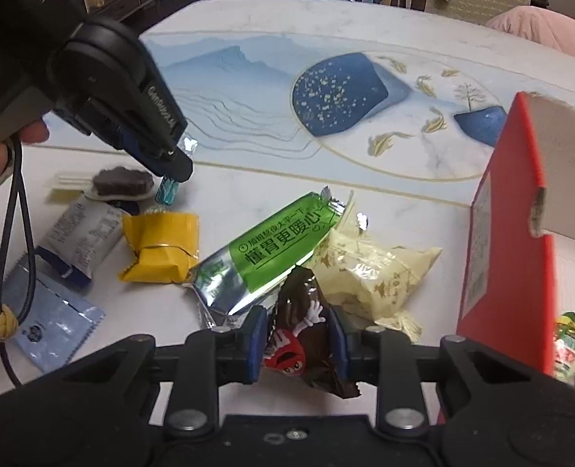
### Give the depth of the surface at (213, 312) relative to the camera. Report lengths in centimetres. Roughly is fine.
20

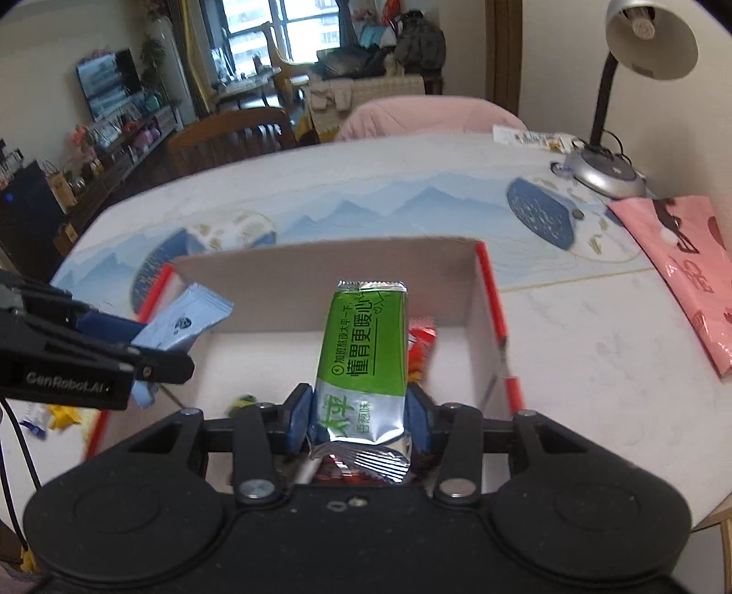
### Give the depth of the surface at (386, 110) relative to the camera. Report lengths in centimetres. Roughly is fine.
77

